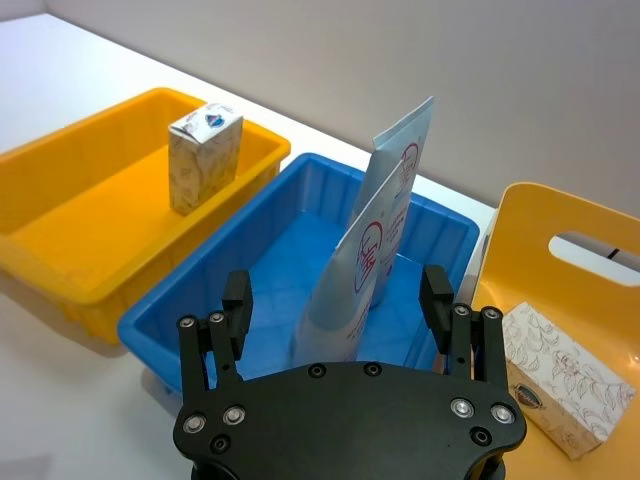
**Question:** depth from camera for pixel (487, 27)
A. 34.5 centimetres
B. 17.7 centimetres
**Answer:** A

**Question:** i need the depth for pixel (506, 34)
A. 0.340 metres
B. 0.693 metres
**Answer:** A

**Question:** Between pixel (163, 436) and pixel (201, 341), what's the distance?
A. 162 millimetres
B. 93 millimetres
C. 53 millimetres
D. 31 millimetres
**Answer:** A

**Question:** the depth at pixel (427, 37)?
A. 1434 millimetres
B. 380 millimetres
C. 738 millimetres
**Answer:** B

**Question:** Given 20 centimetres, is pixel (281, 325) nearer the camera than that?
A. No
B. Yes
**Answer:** A

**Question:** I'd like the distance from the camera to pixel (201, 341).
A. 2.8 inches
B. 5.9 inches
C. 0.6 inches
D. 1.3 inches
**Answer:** B

